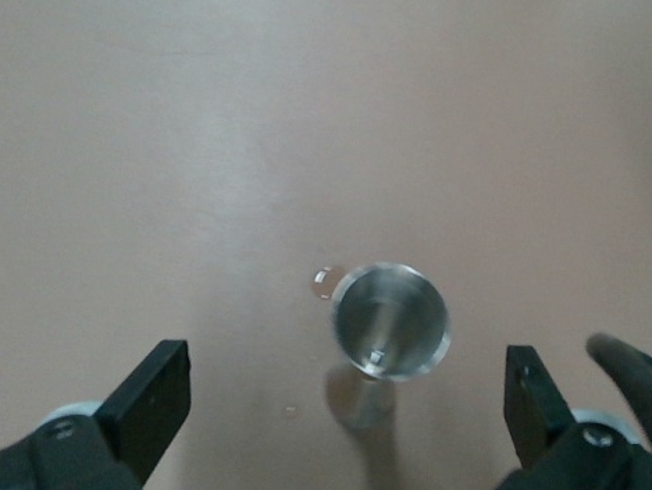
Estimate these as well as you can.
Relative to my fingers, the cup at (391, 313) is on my right.
